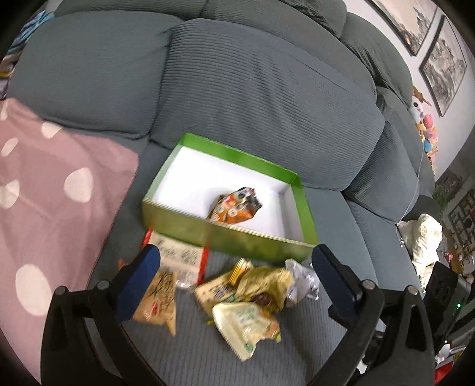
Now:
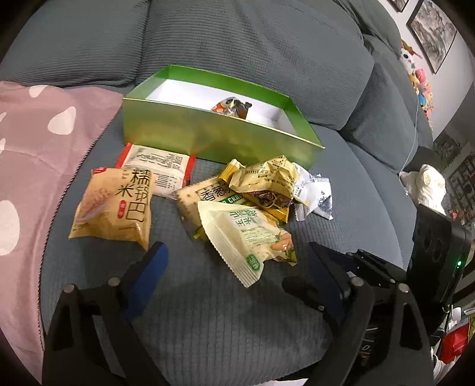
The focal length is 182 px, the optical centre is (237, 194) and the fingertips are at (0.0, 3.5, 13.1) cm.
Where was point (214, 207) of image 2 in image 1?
[224, 309]
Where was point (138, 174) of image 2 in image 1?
[164, 278]
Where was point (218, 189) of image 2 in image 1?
[227, 286]
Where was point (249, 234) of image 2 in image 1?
[248, 328]
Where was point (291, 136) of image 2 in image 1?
[292, 242]
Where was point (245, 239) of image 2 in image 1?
[245, 332]
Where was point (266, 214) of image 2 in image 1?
[262, 307]
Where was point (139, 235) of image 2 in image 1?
[169, 327]
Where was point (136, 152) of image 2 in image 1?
[157, 244]
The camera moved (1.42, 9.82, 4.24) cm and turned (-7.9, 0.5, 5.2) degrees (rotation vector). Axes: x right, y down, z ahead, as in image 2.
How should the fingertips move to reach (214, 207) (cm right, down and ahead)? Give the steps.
Same point in image 1: (224, 309)
Lens distortion: too large to triangulate
Depth by eye ≈ 15.9 cm
Right of the camera = (x - centre x) × depth / focal length = (214 - 237) × 15.9 / 182 = -2.0 cm
Down from the camera = (y - centre y) × depth / focal length = (207 - 194) × 15.9 / 182 = 1.1 cm
Offset = (right, down, depth) - fingertips = (-2.0, 1.1, 15.9) - (0.0, 3.5, 13.1) = (-2.0, -2.4, 2.8) cm
Between the fingers? no
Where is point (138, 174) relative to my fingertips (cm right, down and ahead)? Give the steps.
Same point in image 1: (164, 278)
Lens distortion: too large to triangulate
Depth by eye ≈ 15.3 cm
Right of the camera ≈ -9.4 cm
Down from the camera ≈ -1.9 cm
Offset = (right, down, depth) - fingertips = (-9.4, -1.9, 15.3) - (0.0, 3.5, 13.1) = (-9.4, -5.4, 2.2) cm
Between the fingers? no
